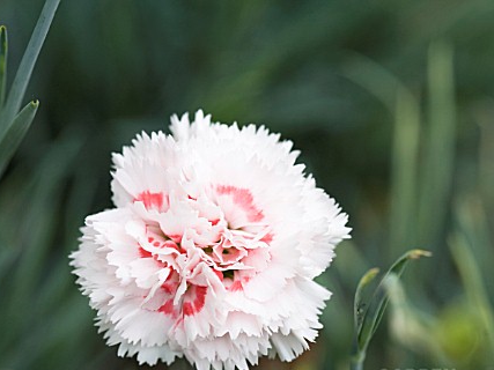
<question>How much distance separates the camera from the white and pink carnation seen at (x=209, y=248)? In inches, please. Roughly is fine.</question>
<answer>About 10 in.</answer>
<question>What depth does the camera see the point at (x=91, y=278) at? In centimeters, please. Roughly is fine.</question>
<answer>About 24 cm.</answer>
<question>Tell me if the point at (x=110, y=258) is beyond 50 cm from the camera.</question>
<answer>Nope.</answer>
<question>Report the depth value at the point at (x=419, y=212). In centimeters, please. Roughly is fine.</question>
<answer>About 40 cm.</answer>
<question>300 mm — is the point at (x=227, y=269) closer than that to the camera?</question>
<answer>Yep.</answer>
